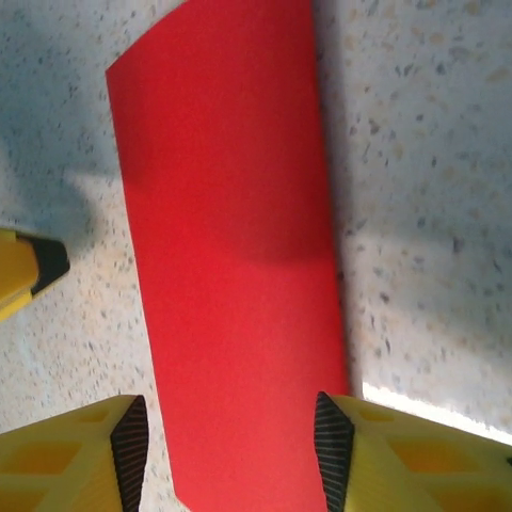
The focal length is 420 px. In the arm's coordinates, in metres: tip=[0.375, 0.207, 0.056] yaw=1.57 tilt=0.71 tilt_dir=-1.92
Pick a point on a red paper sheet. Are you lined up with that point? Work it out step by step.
Red paper sheet: at (216, 96)
Spot straight below the gripper: (320, 349)
Gap right in the image ≈ -0.035 m
Gap up in the image ≈ 0.074 m
Image right, in the arm's axes = (cos(yaw), sin(yaw)) = (cos(1.57), sin(1.57)) = (0.001, 1.000)
Image up, in the arm's axes = (-sin(yaw), cos(yaw)) = (-1.000, 0.001)
Move = gap right · image right + gap up · image up = -0.035 · (0.001, 1.000) + 0.074 · (-1.000, 0.001) = (-0.074, -0.035) m
Target = tip + move = (0.375, 0.207) + (-0.074, -0.035) = (0.301, 0.172) m
Distance to move = √((-0.074)² + (-0.035)²) = 0.082 m
Lined up (within 0.02 m)? 0.082 ≥ 0.02, so no
